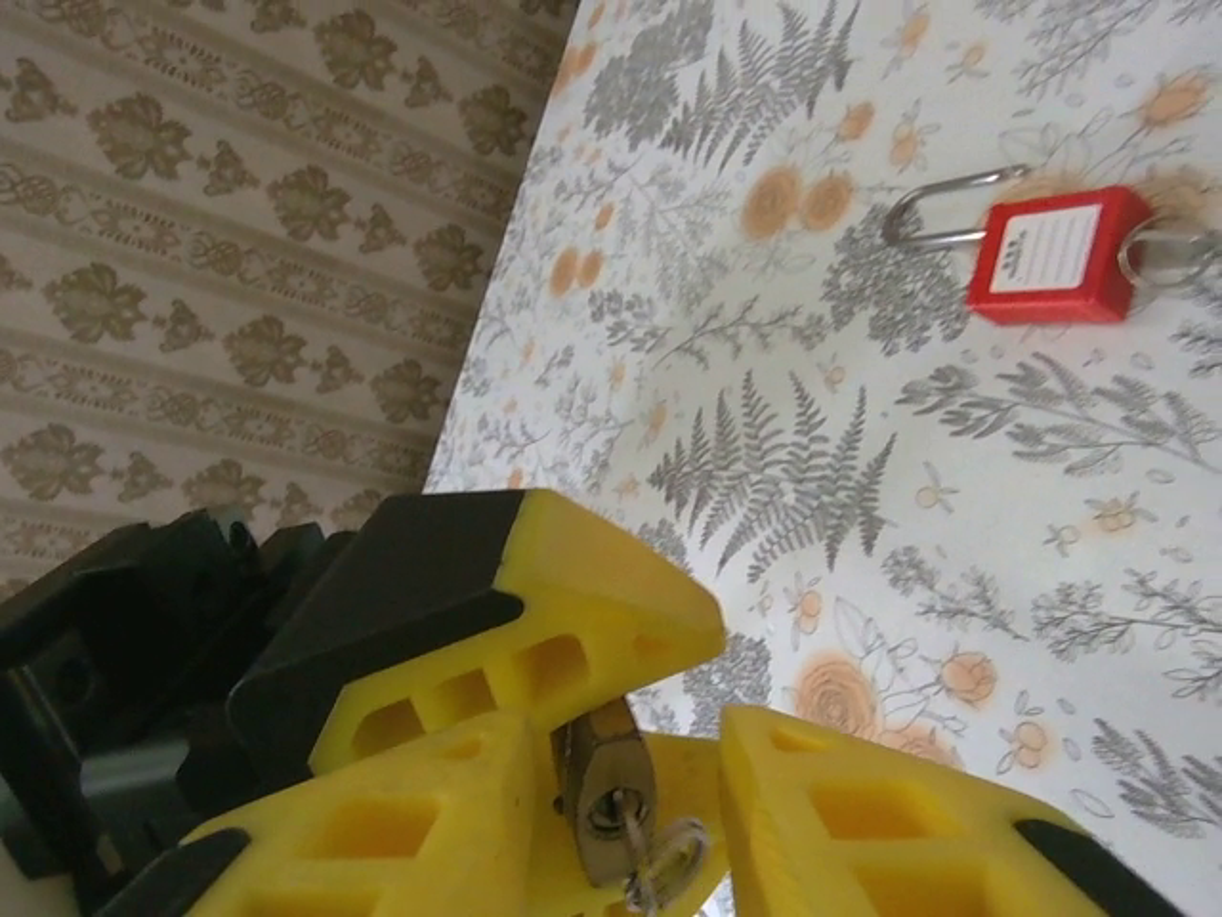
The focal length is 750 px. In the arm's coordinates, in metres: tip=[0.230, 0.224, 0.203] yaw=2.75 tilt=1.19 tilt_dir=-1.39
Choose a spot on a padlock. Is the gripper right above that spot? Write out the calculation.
Padlock: pixel (1051, 249)
Spot straight below the gripper: (1204, 771)
Gap right in the picture ≈ 0.015 m, ignoring height (the point only appears left of the landing spot because of the viewpoint)
Gap up in the picture ≈ 0.154 m
Picture right, in the arm's axes = (cos(yaw), sin(yaw)) = (cos(2.75), sin(2.75)) = (-0.924, 0.382)
Picture up, in the arm's axes = (-sin(yaw), cos(yaw)) = (-0.382, -0.924)
Move = gap right × picture right + gap up × picture up = 0.015 × (-0.924, 0.382) + 0.154 × (-0.382, -0.924) = (-0.073, -0.137) m
New position = tip + move = (0.230, 0.224) + (-0.073, -0.137) = (0.157, 0.087) m
Distance to move = √((-0.073)² + (-0.137)²) = 0.155 m
Lined up (within 0.02 m)? 0.155 ≥ 0.02, so no
